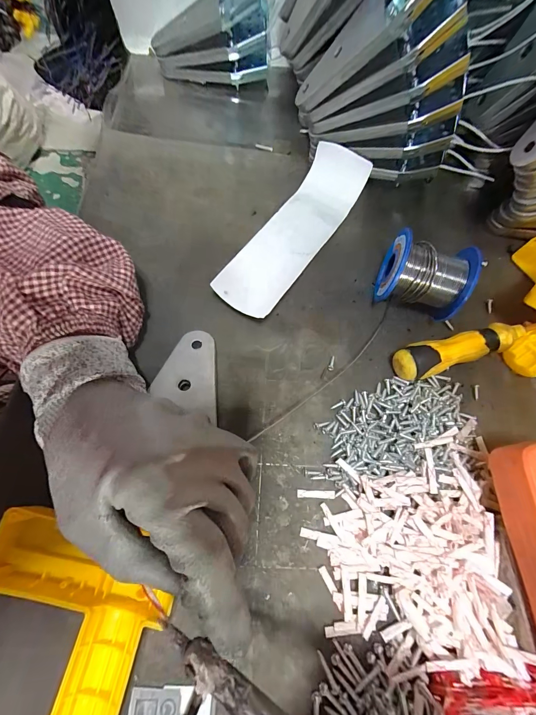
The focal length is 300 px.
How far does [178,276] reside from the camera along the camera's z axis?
0.928 feet

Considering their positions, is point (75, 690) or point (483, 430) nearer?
point (75, 690)

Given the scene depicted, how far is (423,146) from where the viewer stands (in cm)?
29.5

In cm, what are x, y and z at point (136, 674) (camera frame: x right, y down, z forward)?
(-8.1, 19.5, 18.3)

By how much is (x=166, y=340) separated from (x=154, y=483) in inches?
6.32

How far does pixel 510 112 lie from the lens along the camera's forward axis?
276 millimetres

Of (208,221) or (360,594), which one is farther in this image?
(208,221)

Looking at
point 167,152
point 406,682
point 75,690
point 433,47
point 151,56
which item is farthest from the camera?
point 151,56

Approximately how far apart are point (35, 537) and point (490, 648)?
11.96 inches

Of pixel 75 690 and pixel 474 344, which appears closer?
pixel 75 690

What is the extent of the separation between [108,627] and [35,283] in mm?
214

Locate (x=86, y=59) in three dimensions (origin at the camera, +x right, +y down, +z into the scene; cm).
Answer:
(-23.7, -38.9, 38.9)

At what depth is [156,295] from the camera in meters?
0.28

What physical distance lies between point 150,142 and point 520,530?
466 mm

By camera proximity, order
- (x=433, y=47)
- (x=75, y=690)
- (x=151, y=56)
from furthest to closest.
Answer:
(x=151, y=56) > (x=433, y=47) > (x=75, y=690)

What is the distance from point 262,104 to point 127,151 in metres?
0.19

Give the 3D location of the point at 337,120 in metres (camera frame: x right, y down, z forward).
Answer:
(0.069, -0.232, 0.291)

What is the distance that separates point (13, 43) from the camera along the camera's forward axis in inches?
55.98

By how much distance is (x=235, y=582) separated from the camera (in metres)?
0.12

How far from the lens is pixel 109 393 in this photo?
6.78 inches

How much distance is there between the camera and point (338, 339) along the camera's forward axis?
0.27 m

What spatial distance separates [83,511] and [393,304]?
28.5cm

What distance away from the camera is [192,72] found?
0.37m
